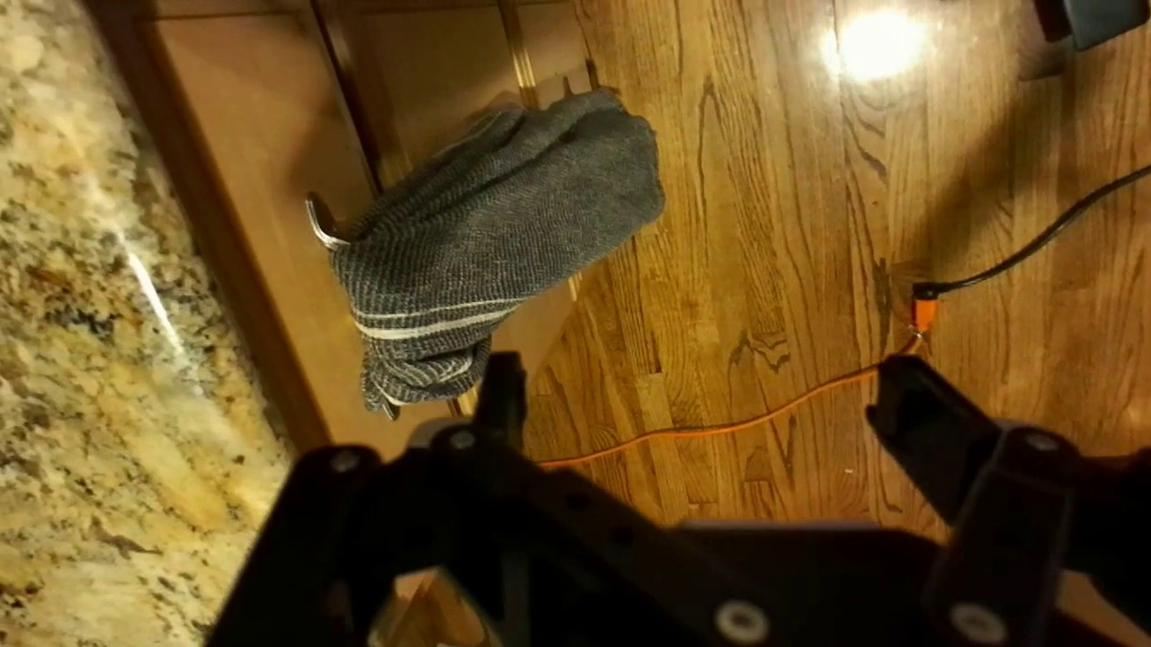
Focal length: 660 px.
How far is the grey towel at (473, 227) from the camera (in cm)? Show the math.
True span ≈ 10.8 cm
Opposite edges: (419, 169), (534, 294)
Span in pixels = √((534 - 419)² + (294 - 169)²) = 170 px
Depth = focal length · true span / span in pixels = 660 · 10.8 / 170 = 41.9 cm
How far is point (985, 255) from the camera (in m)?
1.014
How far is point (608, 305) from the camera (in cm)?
118.0
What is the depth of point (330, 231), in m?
0.332
